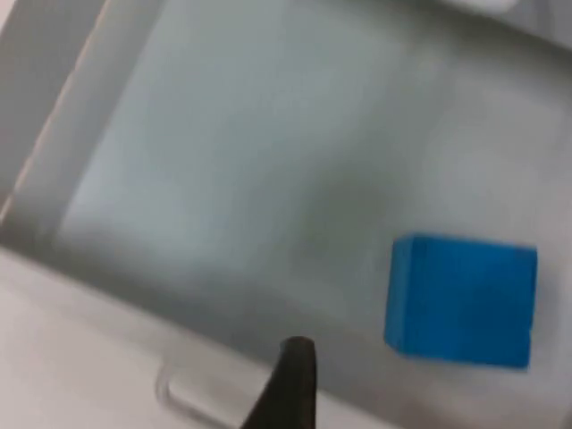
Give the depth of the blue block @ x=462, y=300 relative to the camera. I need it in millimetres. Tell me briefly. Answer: Looks like 221 mm.
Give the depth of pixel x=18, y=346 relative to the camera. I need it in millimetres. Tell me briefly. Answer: Looks like 263 mm.
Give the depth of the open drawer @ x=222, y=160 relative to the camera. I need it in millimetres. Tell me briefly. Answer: Looks like 282 mm.
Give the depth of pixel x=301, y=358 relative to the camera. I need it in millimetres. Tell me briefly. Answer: Looks like 105 mm.
